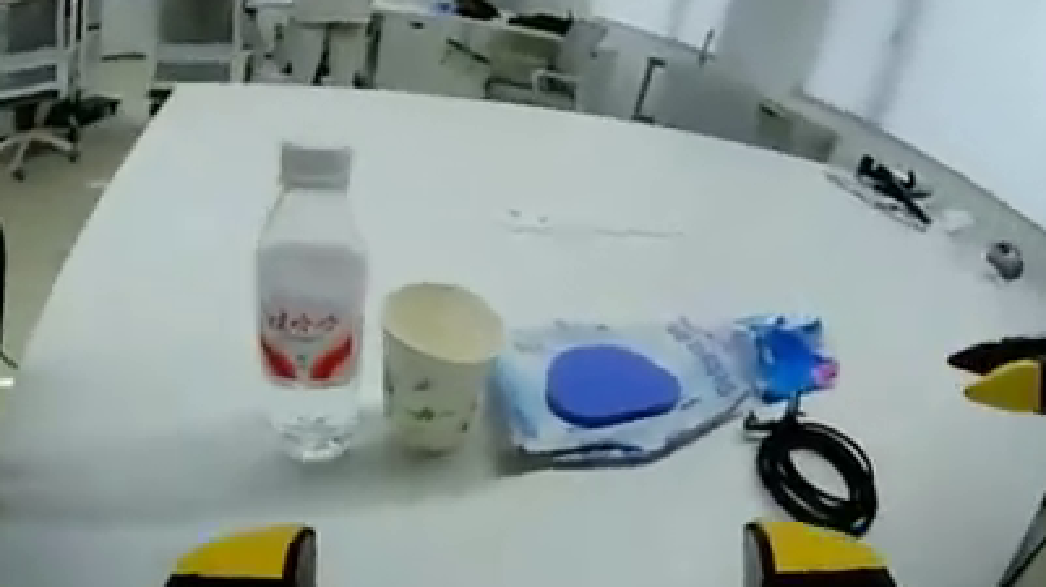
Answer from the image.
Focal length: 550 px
Which edge of the image, right or left, should be trimmed inward to remove the paper cup near <439, 366> while keeping the blue lid near <603, 384>?
Answer: left
Sweeping a vertical line from the image's left edge toward its right, would it reach the small blue packet near <794, 356> before the blue lid near <603, 384>?
Answer: no
To touch the small blue packet near <794, 356> and then the paper cup near <439, 366>, should the gripper travel to the right or left?
Answer: left
